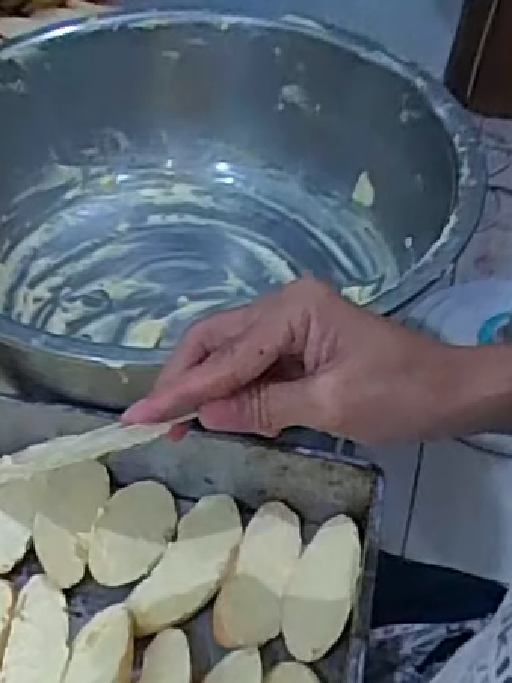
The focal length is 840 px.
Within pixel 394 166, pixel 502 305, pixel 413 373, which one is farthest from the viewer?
pixel 502 305

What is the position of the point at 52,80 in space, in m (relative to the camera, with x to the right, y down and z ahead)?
(-0.168, -0.212, 0.702)

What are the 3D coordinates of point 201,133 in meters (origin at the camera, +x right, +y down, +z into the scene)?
(-0.049, -0.180, 0.762)

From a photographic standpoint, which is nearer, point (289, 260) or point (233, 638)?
point (233, 638)

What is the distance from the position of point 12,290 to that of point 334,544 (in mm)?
335

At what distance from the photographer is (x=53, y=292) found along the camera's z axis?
26.55 inches

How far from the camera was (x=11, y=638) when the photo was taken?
0.445 meters

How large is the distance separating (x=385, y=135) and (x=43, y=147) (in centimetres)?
27.9

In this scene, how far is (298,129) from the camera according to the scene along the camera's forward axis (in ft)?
2.433

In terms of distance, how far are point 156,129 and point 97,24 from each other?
0.097m

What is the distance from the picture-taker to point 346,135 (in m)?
0.712

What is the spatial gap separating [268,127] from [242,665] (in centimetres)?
47.6

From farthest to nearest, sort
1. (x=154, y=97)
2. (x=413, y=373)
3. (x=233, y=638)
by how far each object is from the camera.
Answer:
(x=154, y=97)
(x=233, y=638)
(x=413, y=373)

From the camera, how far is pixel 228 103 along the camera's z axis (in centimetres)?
74.8

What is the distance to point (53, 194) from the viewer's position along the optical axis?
2.381 ft

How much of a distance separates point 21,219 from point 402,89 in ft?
1.026

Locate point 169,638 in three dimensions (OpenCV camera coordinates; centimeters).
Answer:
(-4.7, 16.5, 45.2)

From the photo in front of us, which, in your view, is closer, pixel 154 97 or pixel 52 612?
pixel 52 612

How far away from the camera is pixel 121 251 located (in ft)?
2.336

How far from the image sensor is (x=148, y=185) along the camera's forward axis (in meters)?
0.764

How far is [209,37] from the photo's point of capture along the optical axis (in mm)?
726

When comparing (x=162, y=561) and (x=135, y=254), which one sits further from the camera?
(x=135, y=254)
